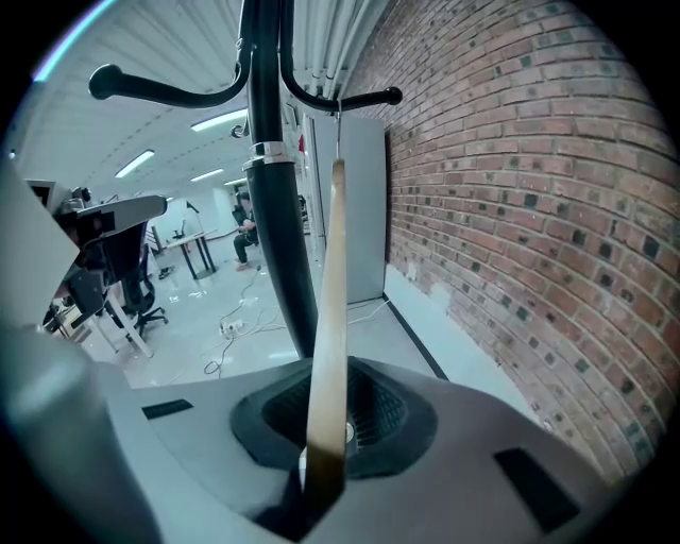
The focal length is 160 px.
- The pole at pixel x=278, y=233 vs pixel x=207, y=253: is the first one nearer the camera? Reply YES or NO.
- YES.
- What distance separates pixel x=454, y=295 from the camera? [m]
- 0.71 metres.
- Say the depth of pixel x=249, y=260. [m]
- 2.73 metres.
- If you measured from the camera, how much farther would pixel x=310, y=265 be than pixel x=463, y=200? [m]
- 1.87 metres.
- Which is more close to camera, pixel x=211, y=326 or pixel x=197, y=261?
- Pixel x=211, y=326.
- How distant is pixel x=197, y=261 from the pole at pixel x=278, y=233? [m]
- 4.18 metres.
